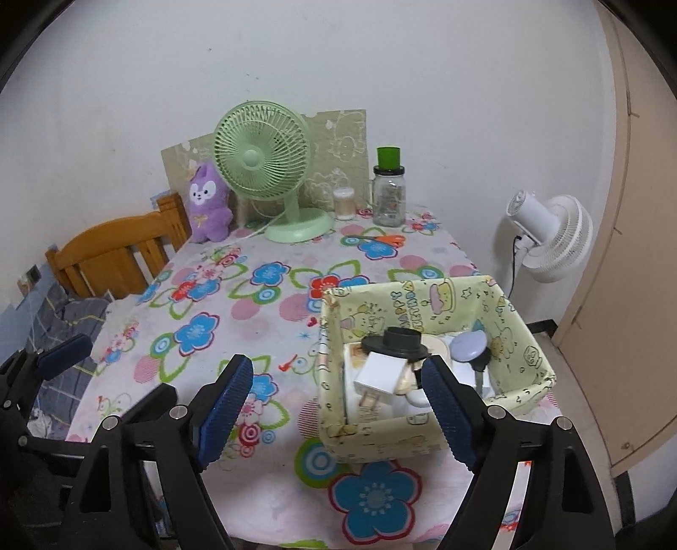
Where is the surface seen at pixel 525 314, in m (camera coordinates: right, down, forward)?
(0.923, 0.120, 1.027)

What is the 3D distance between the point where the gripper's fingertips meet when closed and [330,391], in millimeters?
63

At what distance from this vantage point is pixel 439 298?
272mm

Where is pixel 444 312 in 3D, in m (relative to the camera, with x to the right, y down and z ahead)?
(0.124, 0.026, 0.283)

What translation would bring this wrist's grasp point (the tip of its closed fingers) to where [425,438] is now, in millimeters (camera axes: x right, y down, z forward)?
(59, 65, 22)

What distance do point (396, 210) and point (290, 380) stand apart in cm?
44.2

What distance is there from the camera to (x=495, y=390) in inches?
9.11

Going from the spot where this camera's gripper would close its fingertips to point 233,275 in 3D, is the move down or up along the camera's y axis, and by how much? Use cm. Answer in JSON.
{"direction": "up", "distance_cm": 6.5}

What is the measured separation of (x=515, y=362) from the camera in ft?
0.662

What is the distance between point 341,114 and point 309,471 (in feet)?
2.325

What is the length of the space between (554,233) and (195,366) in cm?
87.0

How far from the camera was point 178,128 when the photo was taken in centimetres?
52.8

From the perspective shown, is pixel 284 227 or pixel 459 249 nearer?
pixel 459 249

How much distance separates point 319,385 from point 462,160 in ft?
2.362

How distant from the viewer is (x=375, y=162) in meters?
0.632

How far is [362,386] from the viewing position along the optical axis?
0.752ft

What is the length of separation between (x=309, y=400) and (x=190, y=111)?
750 millimetres

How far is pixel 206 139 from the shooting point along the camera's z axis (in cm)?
56.3

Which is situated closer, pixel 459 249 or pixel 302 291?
pixel 302 291

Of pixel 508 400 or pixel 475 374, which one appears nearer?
pixel 508 400

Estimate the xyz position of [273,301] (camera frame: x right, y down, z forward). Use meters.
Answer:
(-0.103, 0.018, 0.417)

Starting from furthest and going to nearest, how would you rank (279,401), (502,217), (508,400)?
(502,217) > (279,401) > (508,400)

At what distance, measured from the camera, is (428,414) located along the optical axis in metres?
0.152

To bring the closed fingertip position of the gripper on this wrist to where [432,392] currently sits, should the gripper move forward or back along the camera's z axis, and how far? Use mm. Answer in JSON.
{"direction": "back", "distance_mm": 32}

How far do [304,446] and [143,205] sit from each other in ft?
2.807

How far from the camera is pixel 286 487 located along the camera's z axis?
193 millimetres

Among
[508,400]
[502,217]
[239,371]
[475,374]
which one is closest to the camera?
[239,371]
